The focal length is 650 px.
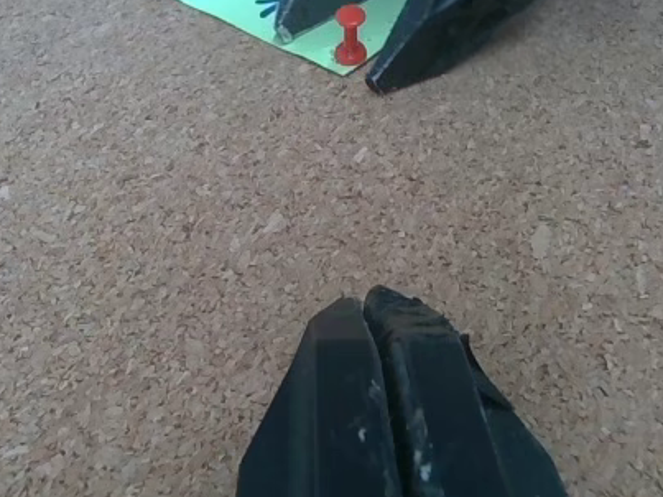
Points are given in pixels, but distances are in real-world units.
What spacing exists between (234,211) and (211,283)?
1.8 cm

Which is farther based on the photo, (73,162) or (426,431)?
(73,162)

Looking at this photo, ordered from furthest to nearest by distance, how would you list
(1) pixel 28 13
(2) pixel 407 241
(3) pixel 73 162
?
(1) pixel 28 13 → (3) pixel 73 162 → (2) pixel 407 241

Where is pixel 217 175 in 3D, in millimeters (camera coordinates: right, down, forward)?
(-24, -15, 133)

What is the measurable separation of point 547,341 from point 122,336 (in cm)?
7.0

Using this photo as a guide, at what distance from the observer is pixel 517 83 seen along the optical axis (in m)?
0.15

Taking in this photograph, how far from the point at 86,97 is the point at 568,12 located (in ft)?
0.40

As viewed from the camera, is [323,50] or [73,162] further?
[323,50]

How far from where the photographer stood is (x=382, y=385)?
7.3cm

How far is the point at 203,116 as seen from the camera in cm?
14.7

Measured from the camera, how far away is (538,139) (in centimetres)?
13.3

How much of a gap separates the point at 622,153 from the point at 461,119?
33mm

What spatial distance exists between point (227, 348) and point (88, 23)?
0.12m

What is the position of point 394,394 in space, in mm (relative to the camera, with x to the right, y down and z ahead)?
(7, 16, 71)

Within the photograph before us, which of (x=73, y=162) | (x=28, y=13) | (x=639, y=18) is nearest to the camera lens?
(x=73, y=162)

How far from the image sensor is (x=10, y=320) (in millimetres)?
112

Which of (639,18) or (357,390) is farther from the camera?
(639,18)

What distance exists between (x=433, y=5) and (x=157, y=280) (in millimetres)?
84

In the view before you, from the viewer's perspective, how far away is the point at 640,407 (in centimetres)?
9.4

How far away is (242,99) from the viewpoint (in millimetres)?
150

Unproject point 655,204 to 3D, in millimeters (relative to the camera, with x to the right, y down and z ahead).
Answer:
(59, -8, 120)

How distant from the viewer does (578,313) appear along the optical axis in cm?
10.5

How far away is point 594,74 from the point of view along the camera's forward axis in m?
0.15
